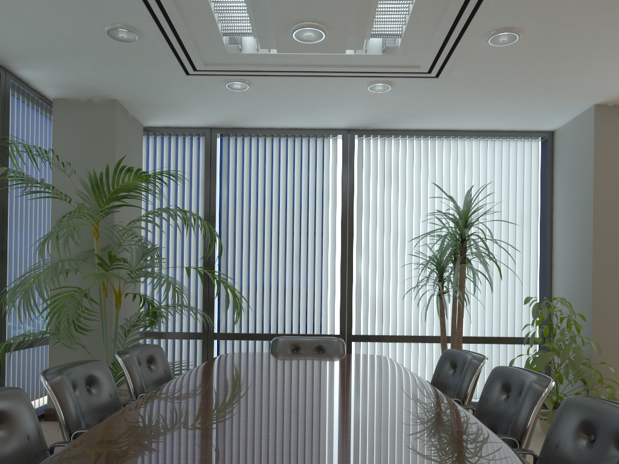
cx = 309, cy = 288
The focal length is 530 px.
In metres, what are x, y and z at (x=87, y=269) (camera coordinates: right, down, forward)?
(-2.09, -0.18, 5.02)

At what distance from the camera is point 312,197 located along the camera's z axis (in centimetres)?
595

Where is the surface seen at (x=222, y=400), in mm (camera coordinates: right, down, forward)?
(-396, 510, 2436)

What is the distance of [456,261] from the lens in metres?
5.32

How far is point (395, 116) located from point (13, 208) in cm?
369

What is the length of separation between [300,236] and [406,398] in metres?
3.69

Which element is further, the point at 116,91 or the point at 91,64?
the point at 116,91

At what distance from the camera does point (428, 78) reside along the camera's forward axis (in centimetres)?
441

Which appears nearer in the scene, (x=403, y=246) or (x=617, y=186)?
(x=617, y=186)

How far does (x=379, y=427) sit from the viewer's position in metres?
1.99

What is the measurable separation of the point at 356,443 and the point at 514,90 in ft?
13.2

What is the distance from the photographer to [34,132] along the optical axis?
498 centimetres

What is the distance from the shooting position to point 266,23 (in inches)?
132

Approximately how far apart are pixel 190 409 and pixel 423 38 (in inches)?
119

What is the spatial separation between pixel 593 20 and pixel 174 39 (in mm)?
2819

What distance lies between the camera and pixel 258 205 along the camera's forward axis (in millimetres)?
5990

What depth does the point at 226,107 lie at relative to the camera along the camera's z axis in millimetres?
5222

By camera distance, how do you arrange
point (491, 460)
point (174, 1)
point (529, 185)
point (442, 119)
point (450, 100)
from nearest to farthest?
point (491, 460)
point (174, 1)
point (450, 100)
point (442, 119)
point (529, 185)

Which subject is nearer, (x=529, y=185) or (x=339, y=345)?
(x=339, y=345)

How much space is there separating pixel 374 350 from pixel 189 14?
12.5 ft

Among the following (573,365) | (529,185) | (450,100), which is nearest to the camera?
(573,365)

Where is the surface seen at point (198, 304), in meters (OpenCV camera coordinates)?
(-1.24, 0.17, 5.98)

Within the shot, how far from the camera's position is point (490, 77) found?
4.39 metres
